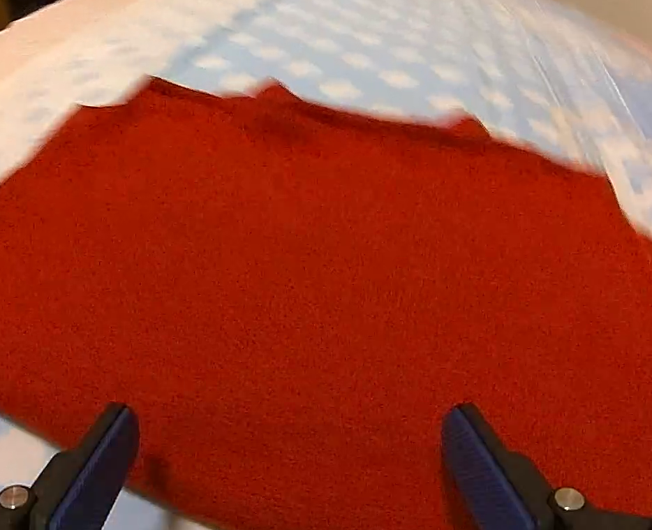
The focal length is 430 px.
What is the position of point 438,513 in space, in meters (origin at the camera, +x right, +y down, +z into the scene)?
(0.038, 0.079, 0.119)

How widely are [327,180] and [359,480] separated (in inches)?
6.43

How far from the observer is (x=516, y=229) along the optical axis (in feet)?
0.714

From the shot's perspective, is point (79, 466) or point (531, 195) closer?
point (79, 466)

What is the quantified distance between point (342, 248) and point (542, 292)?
9.8 cm

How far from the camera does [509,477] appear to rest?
76mm

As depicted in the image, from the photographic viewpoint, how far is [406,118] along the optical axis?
29.9 centimetres

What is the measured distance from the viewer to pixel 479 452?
0.288 feet

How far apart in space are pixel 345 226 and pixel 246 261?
0.178 feet

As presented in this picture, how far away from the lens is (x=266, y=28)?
43.5 centimetres

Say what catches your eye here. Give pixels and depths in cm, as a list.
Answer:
- red garment (304, 285): 18.0 cm

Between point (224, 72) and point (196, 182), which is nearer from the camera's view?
point (196, 182)

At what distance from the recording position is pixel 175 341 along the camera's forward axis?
0.155 meters

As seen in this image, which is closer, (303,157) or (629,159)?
(303,157)

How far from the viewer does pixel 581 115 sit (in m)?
0.347

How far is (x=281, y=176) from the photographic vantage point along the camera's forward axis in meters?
0.240

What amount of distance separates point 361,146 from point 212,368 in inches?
6.82

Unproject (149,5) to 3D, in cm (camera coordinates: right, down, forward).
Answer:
(-25.7, -40.3, 53.1)
